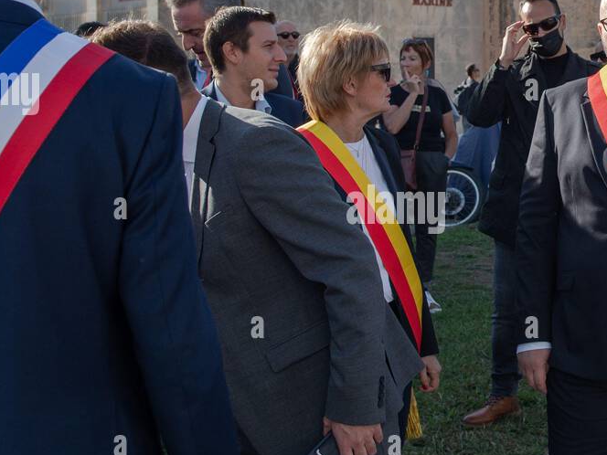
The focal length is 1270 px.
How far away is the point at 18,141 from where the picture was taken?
220 cm

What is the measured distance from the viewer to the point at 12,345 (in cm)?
220

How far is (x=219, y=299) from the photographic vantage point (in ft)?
11.0

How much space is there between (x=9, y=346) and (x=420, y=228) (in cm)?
731

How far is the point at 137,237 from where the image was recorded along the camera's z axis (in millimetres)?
2299

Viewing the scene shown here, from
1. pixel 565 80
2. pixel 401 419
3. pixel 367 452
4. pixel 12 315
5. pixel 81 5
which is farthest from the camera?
pixel 81 5

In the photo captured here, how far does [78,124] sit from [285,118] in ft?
11.6

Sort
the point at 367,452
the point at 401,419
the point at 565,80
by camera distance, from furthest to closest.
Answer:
1. the point at 565,80
2. the point at 401,419
3. the point at 367,452

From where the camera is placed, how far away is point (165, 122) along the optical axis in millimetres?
2337

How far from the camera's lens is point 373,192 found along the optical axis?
406 cm

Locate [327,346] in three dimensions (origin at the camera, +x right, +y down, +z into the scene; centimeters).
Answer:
(6, 31, 334)

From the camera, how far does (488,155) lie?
49.7 ft

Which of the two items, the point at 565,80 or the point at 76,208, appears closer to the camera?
the point at 76,208

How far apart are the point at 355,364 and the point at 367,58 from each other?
1.08 m

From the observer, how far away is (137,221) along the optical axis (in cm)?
231

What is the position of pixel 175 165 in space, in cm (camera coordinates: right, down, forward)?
(-24, -11, 236)

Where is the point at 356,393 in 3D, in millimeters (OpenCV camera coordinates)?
(137, 424, 3231)

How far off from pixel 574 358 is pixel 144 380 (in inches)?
75.8

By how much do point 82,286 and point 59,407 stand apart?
0.22m

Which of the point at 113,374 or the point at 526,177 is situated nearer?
the point at 113,374

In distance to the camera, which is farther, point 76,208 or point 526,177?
point 526,177

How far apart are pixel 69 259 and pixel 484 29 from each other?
22498 millimetres

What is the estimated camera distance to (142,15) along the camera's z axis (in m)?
30.1
